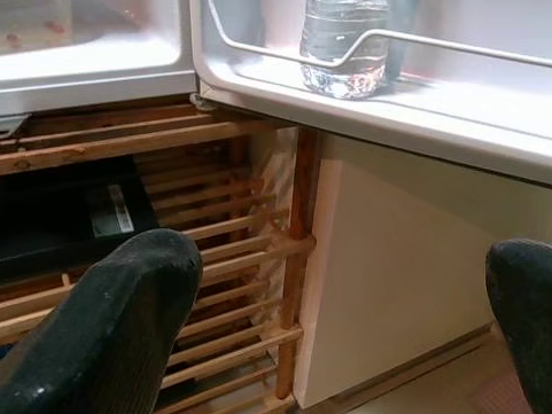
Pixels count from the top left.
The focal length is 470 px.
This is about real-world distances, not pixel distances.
[request] What distance is there between point (23,86) and point (458,98)? Tell me briefly.
[reply] About 39.4 centimetres, straight-line.
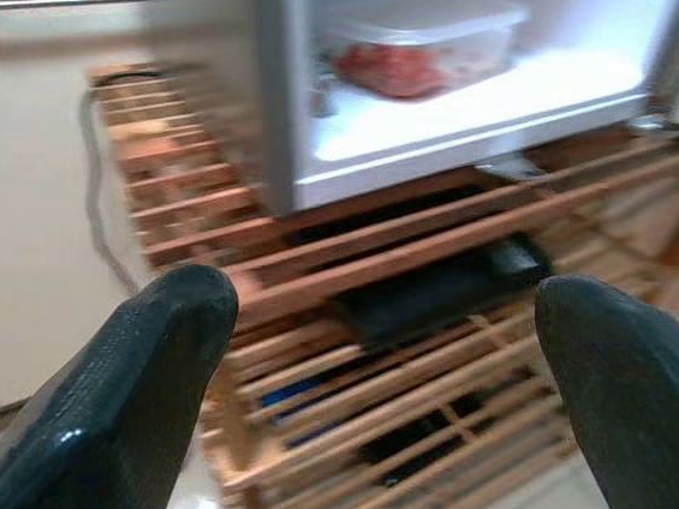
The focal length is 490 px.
[request] What distance is there between point (258,456) and point (243,442)? Tell me briefly.
[reply] About 3.0 centimetres, straight-line.
